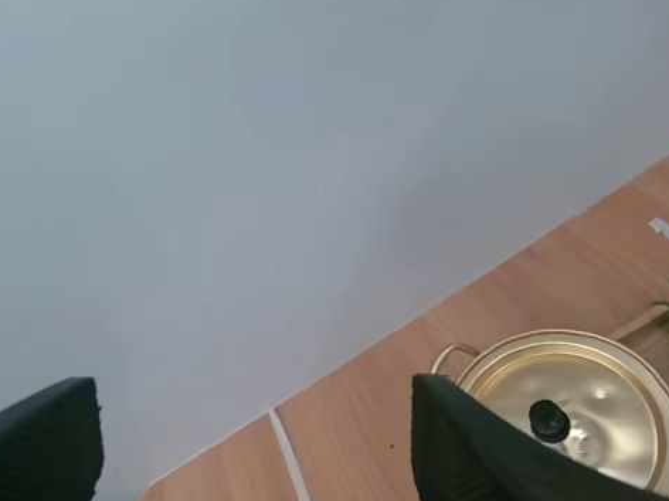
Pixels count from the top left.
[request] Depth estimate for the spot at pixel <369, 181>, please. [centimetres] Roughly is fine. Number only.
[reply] 49
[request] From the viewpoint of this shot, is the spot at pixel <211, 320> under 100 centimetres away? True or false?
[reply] True.
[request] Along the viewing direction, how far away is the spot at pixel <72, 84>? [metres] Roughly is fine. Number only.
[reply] 0.35
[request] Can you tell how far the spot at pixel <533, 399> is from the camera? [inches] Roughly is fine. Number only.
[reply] 17
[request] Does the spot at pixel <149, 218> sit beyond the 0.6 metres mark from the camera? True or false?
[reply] False.
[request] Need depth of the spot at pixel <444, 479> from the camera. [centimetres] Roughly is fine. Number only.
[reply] 9
